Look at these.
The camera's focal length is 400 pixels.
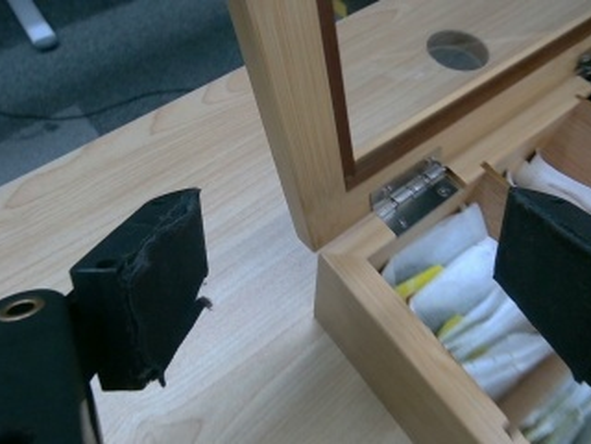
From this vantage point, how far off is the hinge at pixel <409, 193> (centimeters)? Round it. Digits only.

15

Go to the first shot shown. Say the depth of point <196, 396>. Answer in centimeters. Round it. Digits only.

19

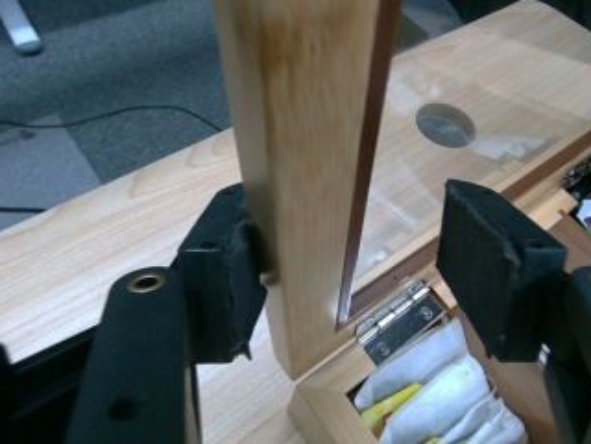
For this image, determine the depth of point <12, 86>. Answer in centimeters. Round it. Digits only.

121

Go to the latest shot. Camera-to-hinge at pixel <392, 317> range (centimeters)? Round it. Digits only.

15

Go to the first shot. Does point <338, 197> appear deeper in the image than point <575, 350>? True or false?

True

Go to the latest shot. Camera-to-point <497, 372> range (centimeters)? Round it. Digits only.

16

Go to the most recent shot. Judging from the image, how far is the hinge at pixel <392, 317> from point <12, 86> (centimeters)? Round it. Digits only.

142

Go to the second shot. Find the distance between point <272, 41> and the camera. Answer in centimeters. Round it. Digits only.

5

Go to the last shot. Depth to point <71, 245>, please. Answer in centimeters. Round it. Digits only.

24

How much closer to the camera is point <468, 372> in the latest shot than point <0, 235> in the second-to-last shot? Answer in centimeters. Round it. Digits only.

7

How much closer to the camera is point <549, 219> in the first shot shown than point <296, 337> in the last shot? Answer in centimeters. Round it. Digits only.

4

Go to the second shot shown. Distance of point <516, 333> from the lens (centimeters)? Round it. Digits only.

8

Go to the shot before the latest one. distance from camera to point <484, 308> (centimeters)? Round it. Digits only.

16

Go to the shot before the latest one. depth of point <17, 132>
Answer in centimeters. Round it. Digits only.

115

